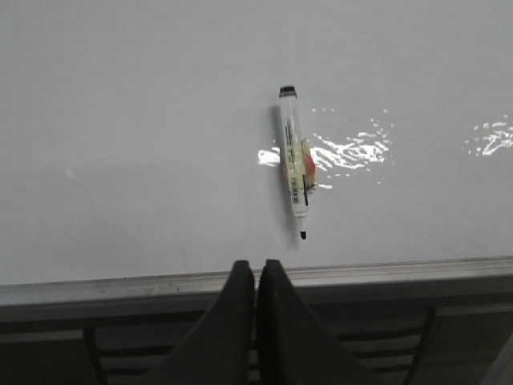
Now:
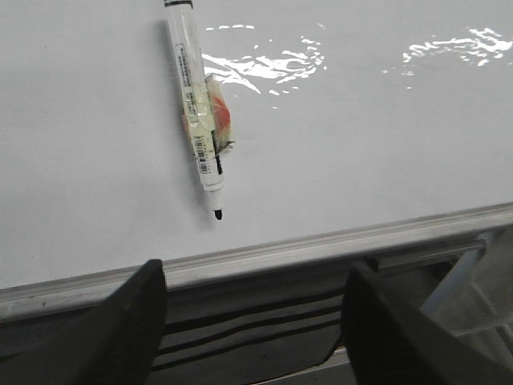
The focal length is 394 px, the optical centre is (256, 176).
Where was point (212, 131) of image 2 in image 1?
[303, 175]
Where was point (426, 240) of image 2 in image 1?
[472, 278]
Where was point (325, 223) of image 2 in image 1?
[385, 254]
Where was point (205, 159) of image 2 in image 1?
[297, 193]
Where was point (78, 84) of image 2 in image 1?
[219, 142]
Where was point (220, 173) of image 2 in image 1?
[306, 205]
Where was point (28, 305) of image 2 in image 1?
[168, 289]
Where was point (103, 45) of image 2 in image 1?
[237, 119]
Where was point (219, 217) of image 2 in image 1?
[303, 237]
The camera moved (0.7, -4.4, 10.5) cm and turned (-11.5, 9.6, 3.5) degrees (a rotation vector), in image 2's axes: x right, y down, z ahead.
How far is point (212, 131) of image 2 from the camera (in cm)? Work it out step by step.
Match in image 1: (303, 175)
Lens distortion: small
Corrected for the turn = (303, 175) rotated by (11.5, -9.6, -3.5) degrees = (234, 94)
Parallax in y = 94 - 131 = -37 px
Pixels from centre = 94 - 176 = -82 px
Depth = (focal length * move down - pixels from centre * move ahead) / parallax = (394 * (-4.4) - (-82) * 10.5) / (-37) = (-1733.6 - (-861)) / (-37) = -872.6 / (-37) = 23.6 cm
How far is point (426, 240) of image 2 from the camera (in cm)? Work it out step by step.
Match in image 1: (472, 278)
Lens distortion: small
Corrected for the turn = (472, 278) rotated by (11.5, -9.6, -3.5) degrees = (391, 182)
Parallax in y = 182 - 240 = -58 px
Pixels from centre = 182 - 176 = 6 px
Depth = (focal length * move down - pixels from centre * move ahead) / parallax = (394 * (-4.4) - 6 * 10.5) / (-58) = (-1733.6 - 63) / (-58) = -1796.6 / (-58) = 31.0 cm
